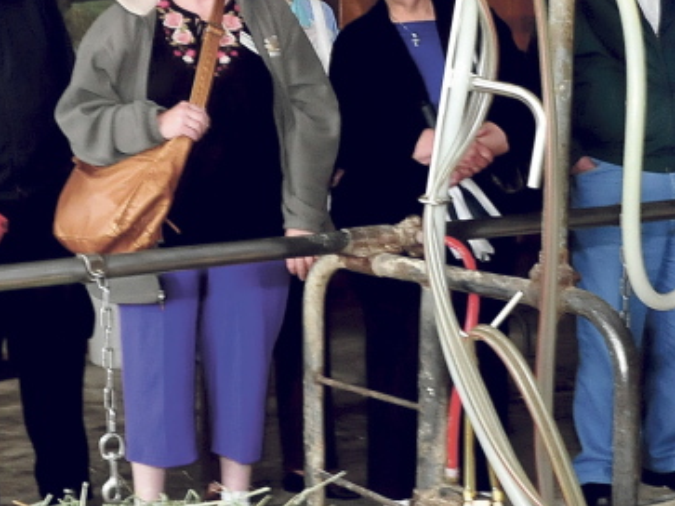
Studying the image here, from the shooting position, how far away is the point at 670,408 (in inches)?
168

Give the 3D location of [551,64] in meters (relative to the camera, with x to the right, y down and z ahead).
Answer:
(0.34, -0.30, 2.57)

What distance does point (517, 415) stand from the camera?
5.34 m

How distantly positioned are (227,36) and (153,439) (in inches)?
37.3

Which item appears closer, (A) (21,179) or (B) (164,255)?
(B) (164,255)

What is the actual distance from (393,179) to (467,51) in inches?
55.5

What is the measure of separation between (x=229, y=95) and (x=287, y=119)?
15cm

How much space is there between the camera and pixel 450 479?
9.62ft

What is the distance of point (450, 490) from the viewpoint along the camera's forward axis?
2835 millimetres

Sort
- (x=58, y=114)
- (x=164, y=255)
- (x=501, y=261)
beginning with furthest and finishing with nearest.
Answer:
(x=501, y=261) → (x=58, y=114) → (x=164, y=255)

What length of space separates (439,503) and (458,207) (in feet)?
4.27

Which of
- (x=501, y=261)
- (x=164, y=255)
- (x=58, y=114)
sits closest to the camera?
(x=164, y=255)

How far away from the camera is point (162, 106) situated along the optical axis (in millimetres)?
3718

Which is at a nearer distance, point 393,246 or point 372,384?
point 393,246

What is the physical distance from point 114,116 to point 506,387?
5.12 ft

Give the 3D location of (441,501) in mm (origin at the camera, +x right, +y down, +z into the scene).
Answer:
(182, 432, 2823)

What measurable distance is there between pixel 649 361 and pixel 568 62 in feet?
4.77

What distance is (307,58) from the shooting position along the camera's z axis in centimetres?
382

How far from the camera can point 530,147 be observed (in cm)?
423

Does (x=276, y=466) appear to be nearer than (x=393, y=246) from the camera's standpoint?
No

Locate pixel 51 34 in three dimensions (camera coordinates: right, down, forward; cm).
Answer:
(-69, -53, 392)

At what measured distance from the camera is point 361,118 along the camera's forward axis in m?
4.00

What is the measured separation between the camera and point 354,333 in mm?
6979
